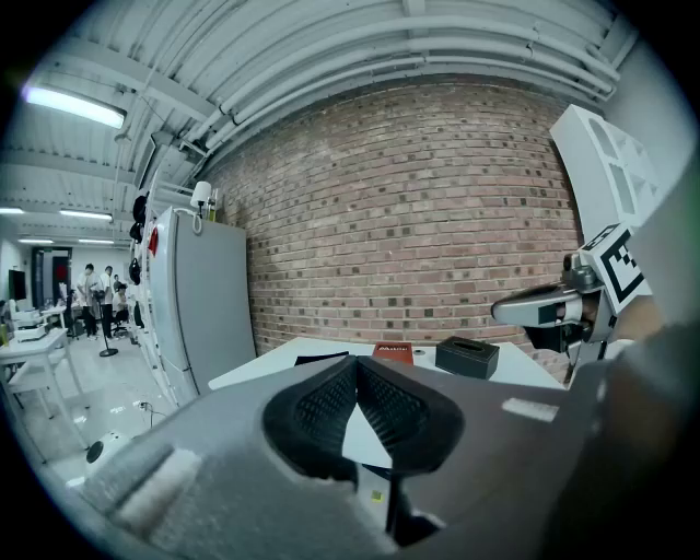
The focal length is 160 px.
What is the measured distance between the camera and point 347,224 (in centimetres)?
87.2

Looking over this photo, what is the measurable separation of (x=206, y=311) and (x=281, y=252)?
58.3 cm

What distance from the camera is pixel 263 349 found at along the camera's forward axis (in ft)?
3.716

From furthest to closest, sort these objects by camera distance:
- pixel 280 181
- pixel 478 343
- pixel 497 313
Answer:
pixel 280 181 > pixel 478 343 > pixel 497 313

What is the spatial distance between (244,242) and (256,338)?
2.428ft

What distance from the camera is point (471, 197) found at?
65.7 cm

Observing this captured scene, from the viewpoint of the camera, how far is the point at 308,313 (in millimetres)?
975

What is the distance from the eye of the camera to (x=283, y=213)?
101.1cm

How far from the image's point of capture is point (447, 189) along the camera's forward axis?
69.3 cm

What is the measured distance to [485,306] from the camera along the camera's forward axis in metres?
0.663

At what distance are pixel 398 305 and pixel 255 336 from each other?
1.104m

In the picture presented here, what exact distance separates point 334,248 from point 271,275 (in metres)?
0.497

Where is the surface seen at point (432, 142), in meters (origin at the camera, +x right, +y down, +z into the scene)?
(0.433, -0.725, 0.693)

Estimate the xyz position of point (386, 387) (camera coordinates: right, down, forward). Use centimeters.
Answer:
(1.7, 5.5, 7.2)

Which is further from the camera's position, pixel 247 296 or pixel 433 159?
pixel 247 296

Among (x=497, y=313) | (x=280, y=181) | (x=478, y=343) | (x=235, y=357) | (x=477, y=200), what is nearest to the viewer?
(x=497, y=313)

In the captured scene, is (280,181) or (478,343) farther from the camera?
(280,181)

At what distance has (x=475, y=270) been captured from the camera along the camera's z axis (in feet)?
2.221

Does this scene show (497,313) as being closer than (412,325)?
Yes

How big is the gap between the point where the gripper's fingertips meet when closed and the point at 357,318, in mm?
785

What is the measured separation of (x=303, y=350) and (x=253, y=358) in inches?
22.56

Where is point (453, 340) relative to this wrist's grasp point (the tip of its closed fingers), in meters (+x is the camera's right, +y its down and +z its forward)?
(0.390, 0.198, 0.458)

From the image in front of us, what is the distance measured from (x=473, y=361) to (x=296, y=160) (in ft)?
4.676

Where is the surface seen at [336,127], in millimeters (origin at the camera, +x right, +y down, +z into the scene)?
(-104, -989, 868)

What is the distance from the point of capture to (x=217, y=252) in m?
0.830

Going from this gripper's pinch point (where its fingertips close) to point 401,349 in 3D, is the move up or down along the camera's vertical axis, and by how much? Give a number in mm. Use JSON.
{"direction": "down", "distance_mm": 268}

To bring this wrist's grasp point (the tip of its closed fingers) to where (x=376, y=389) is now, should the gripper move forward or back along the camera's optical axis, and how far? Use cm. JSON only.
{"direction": "back", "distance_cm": 3.0}
